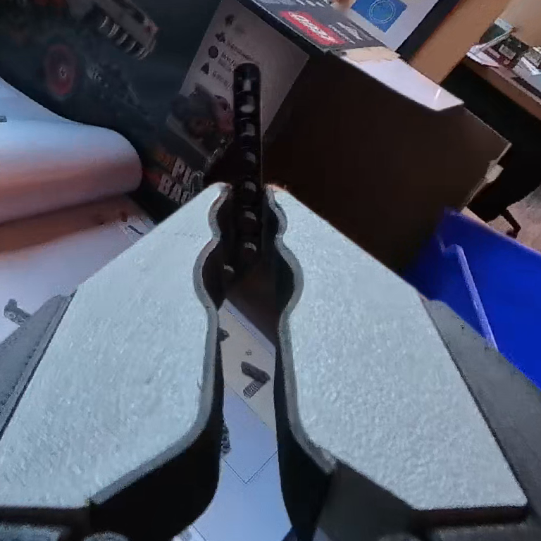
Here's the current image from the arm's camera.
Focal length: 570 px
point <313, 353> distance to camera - 8.6 cm
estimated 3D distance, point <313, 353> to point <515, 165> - 205.2 cm
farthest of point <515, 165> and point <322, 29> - Point <515, 165>
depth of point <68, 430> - 7.3 cm
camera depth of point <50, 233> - 28.9 cm
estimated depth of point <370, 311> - 9.4 cm
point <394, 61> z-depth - 30.1 cm
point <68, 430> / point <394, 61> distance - 27.9 cm
